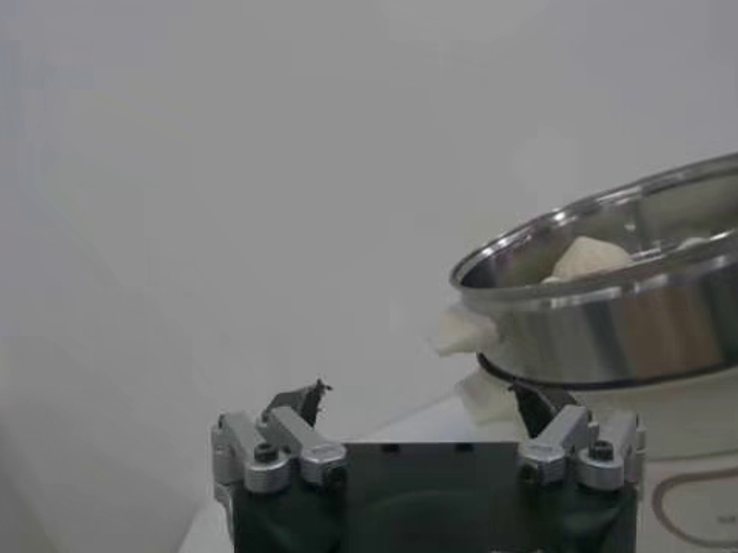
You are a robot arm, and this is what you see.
Pixel (732, 93) farther than the steamer at (700, 301) by?
1. 400 millimeters
2. 182 millimeters
3. 877 millimeters
Answer: 1.
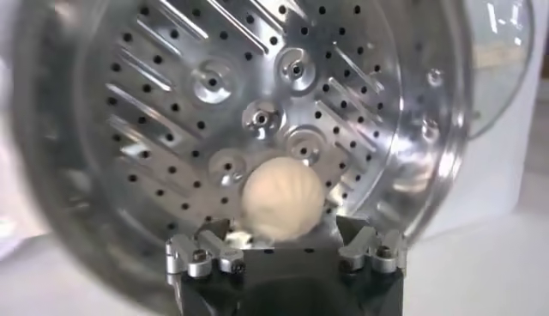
Pixel (344, 93) farther than pixel (340, 290) by?
1. 438 millimeters
2. 254 millimeters
3. 148 millimeters
Answer: 3.
